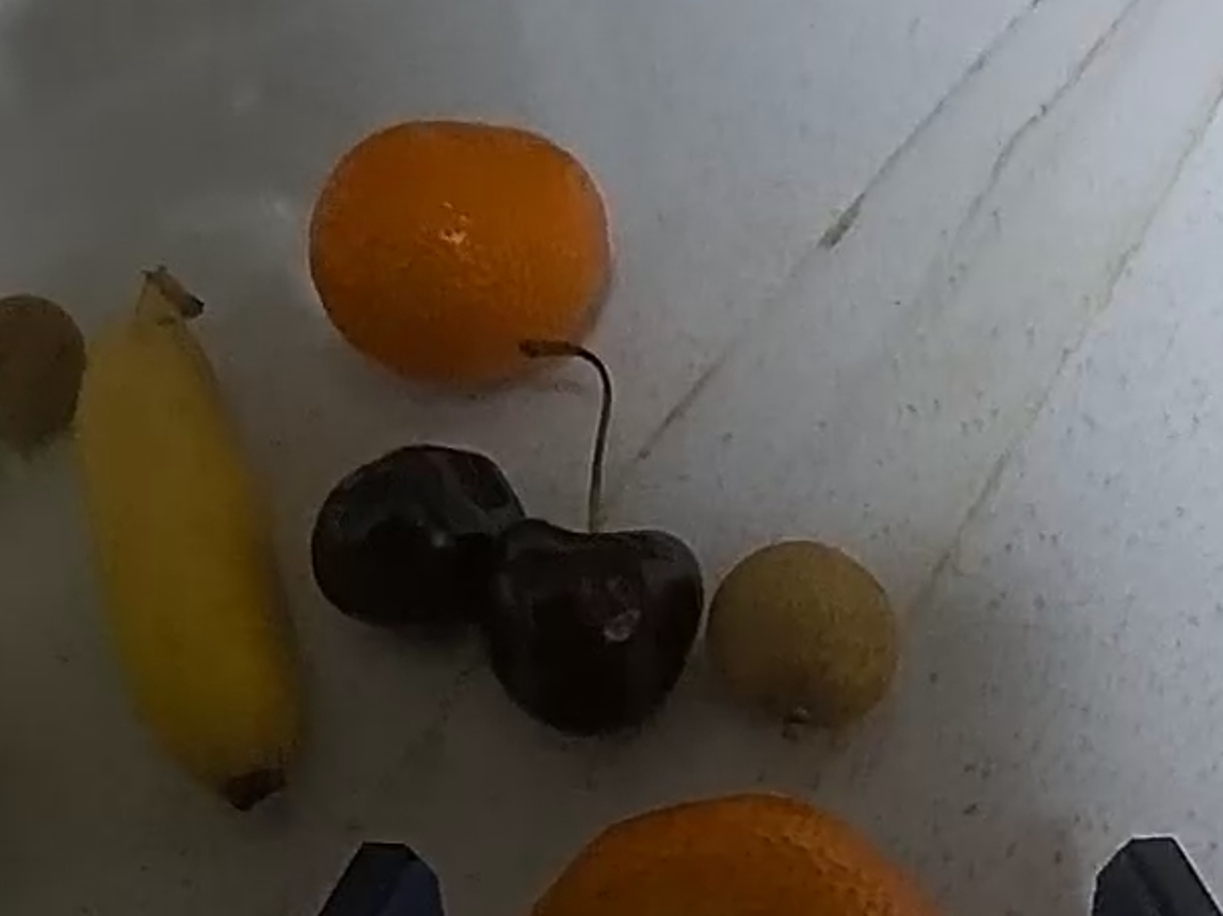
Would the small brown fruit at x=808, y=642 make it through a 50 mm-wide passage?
yep
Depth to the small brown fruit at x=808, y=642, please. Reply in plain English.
The small brown fruit at x=808, y=642 sits 5.8 in from the camera.
